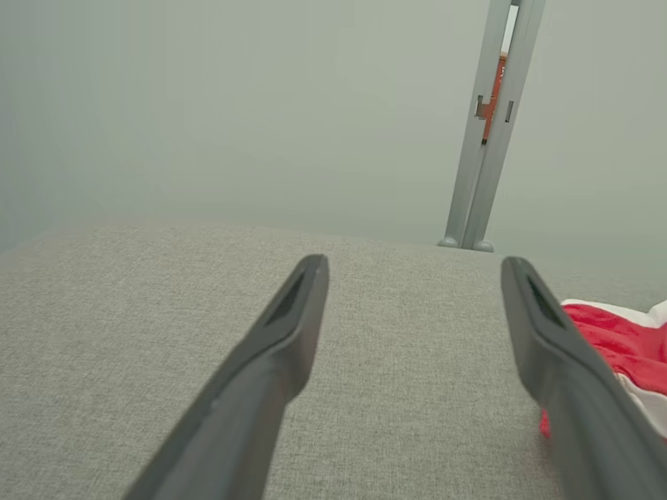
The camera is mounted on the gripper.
> How far from the camera would you say the spot at (524, 89) is?
A. 14 in
B. 26 in
B
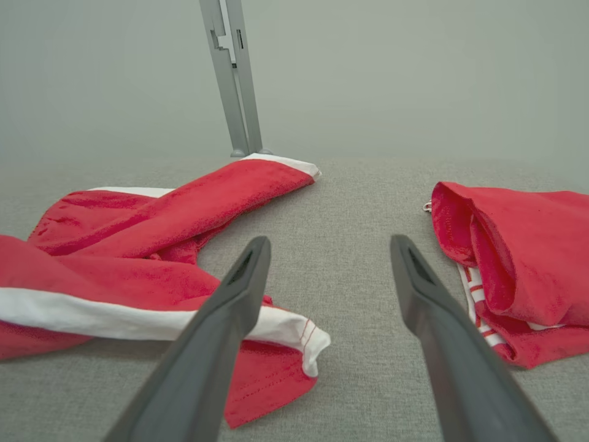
> How far from the camera would you say the spot at (57, 135) is?
A. 15 in
B. 33 in
C. 70 in
D. 7 in
B
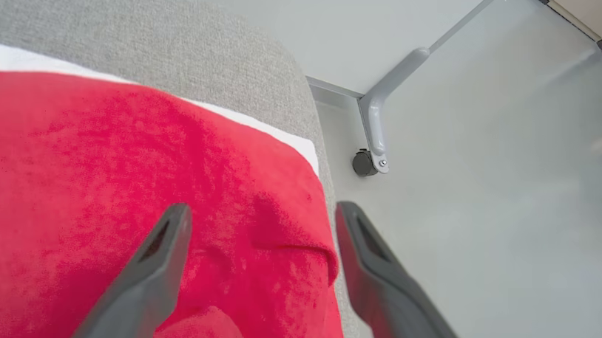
> How far from the camera would you say the spot at (572, 75) is?
A. 43 in
B. 90 in
B
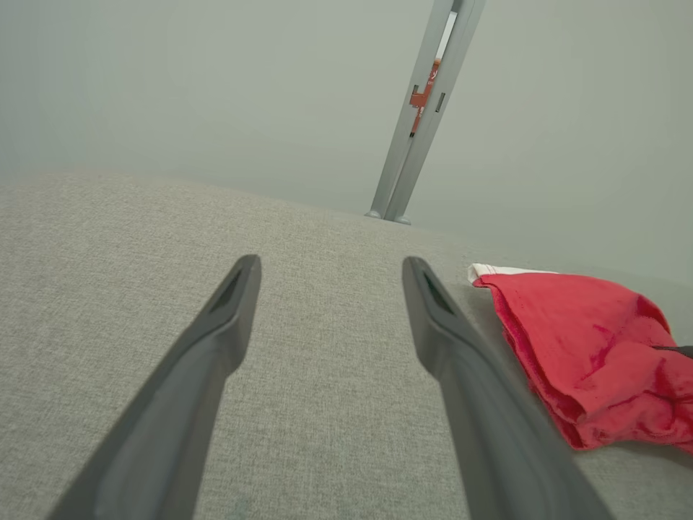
> How far from the camera would you say the spot at (266, 474) is?
A. 7 in
B. 24 in
C. 13 in
D. 44 in
A
